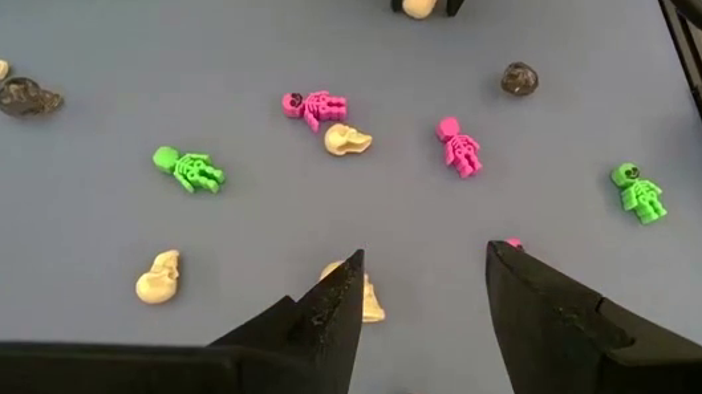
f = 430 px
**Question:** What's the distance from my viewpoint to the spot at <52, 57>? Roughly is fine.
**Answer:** 242 mm.

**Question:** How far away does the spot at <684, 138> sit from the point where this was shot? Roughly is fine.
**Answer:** 254 mm.

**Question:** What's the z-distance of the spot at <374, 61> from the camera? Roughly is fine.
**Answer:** 256 mm.

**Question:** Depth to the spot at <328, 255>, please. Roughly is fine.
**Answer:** 214 mm.

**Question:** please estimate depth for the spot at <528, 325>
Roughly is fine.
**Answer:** 79 mm.

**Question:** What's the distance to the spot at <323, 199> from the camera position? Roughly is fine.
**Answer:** 224 mm.

